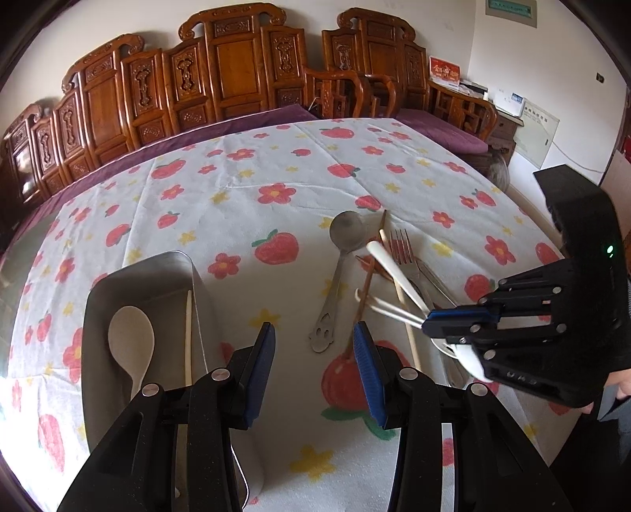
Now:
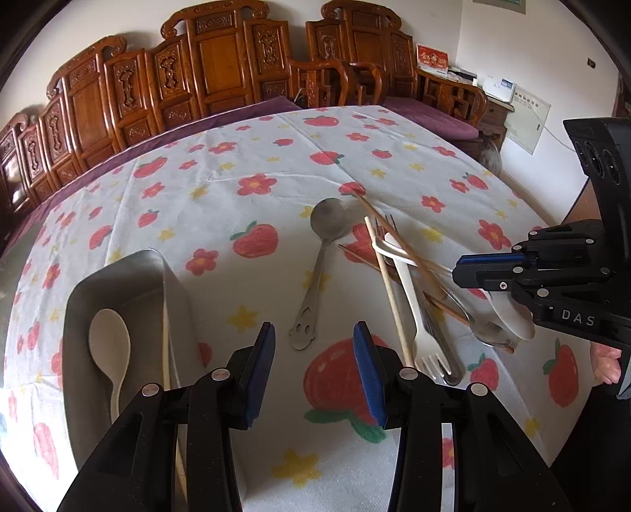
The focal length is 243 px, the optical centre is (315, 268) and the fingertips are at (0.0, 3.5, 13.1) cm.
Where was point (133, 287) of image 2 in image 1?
[158, 286]
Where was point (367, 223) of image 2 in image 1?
[382, 236]
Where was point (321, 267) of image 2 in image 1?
[339, 276]
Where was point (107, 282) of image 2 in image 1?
[130, 281]
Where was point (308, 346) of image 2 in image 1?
[326, 349]
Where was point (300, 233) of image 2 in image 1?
[319, 243]
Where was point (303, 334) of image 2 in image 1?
[322, 338]
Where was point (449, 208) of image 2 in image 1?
[458, 224]
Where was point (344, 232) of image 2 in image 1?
[361, 244]
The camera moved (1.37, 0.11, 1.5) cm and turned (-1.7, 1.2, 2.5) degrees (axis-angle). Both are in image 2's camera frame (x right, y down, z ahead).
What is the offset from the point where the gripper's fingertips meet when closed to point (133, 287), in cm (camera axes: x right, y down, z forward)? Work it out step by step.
Match in image 1: (158, 286)
Lens distortion: too large to triangulate
Depth by eye: about 18.3 cm
Right of the camera: about -17.2 cm
Down from the camera: about 1.8 cm
From the fingertips = (right, down, depth) - fingertips = (-17.2, 1.8, 18.3) - (0.0, 3.5, 13.1) = (-17.2, -1.7, 5.2) cm
Between the fingers? no
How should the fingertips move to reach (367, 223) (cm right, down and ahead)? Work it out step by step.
Match in image 1: (382, 236)
Lens distortion: small
With the camera's turn undone = (382, 236) rotated by (1.7, -1.2, -2.5) degrees = (375, 226)
Parallax in x = 375 - 367 = 8 px, too small to triangulate
Depth by eye: about 24.8 cm
Right of the camera: about 5.5 cm
Down from the camera: about -4.6 cm
From the fingertips = (right, down, depth) - fingertips = (5.5, -4.6, 24.8) - (0.0, 3.5, 13.1) = (5.5, -8.1, 11.7) cm
Between the fingers? no
